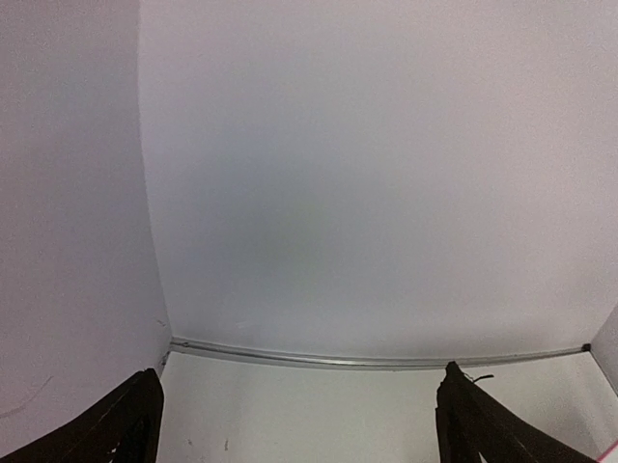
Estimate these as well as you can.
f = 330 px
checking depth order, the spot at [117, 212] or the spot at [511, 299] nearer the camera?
The spot at [117, 212].
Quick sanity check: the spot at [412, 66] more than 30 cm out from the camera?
Yes
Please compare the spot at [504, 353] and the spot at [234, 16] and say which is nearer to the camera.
Should be the spot at [234, 16].
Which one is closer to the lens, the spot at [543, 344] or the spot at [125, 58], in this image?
Going with the spot at [125, 58].
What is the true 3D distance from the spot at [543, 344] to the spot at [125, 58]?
109.8 cm or so.
